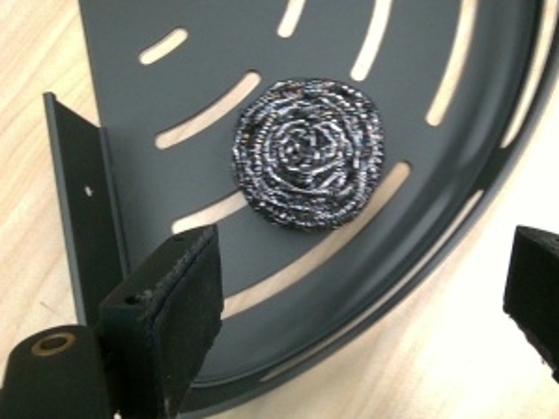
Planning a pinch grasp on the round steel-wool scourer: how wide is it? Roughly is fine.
Approximately 2 inches.
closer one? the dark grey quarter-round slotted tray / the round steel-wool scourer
The round steel-wool scourer.
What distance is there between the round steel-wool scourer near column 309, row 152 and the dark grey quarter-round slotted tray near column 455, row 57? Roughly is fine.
Approximately 4 inches.
